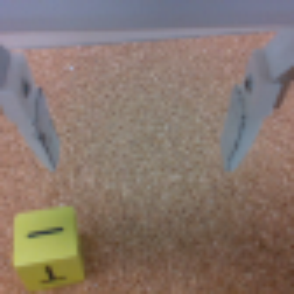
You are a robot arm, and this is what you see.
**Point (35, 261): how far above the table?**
3.5 cm.

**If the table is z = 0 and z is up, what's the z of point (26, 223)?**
3.5 cm.

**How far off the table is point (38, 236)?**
3.6 cm.

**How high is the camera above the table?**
22.7 cm.

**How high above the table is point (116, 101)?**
0.0 cm.

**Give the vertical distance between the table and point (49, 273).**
1.9 cm.

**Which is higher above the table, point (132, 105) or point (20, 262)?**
Point (20, 262).

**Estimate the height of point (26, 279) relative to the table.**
1.7 cm.

